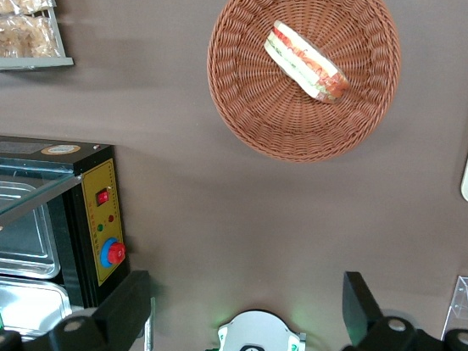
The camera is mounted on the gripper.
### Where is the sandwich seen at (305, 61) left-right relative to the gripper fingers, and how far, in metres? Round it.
Right by 0.06 m

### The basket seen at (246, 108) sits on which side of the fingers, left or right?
Left

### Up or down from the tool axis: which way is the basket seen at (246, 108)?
Up

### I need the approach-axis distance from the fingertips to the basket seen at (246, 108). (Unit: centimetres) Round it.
Approximately 43 cm

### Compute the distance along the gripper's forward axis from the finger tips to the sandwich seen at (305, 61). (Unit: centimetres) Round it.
Approximately 32 cm

